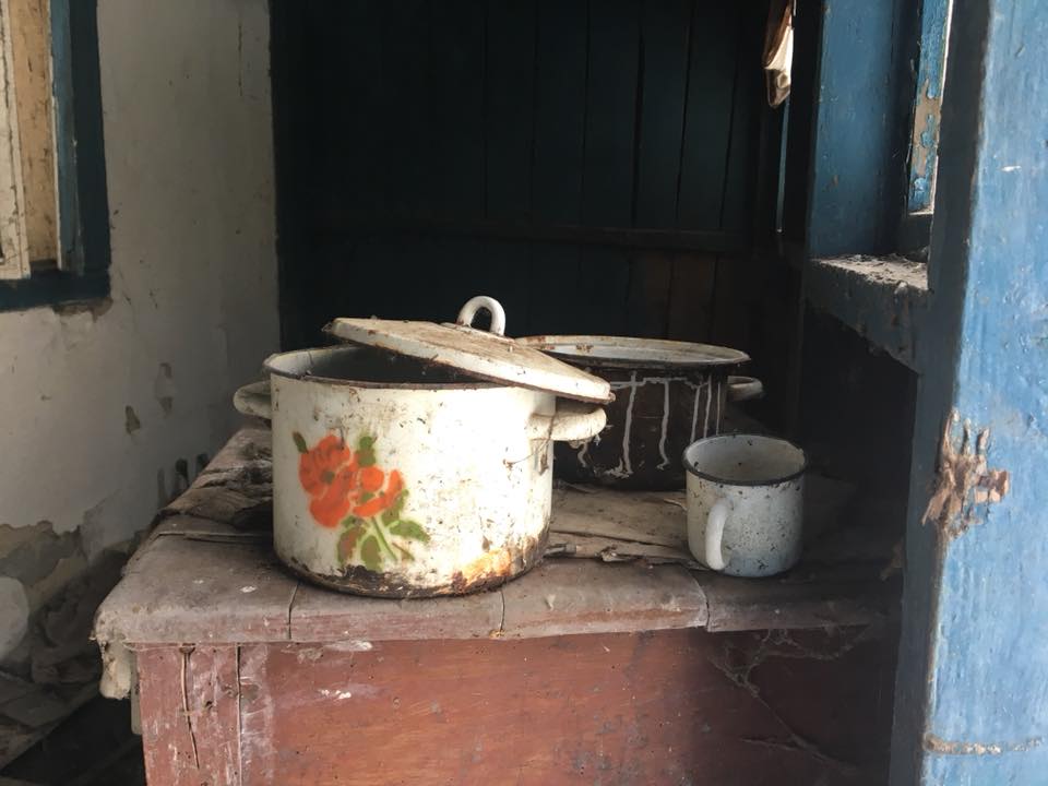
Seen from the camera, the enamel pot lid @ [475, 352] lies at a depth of 40.0 in.
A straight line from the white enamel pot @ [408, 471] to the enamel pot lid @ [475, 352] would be 3.9 in long.
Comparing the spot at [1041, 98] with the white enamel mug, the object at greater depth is the white enamel mug.
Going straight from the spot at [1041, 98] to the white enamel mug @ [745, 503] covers 14.4 in.
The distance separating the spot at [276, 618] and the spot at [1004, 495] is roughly 20.4 in.
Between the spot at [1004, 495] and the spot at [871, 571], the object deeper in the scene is the spot at [871, 571].
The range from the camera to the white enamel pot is 40.4 in.
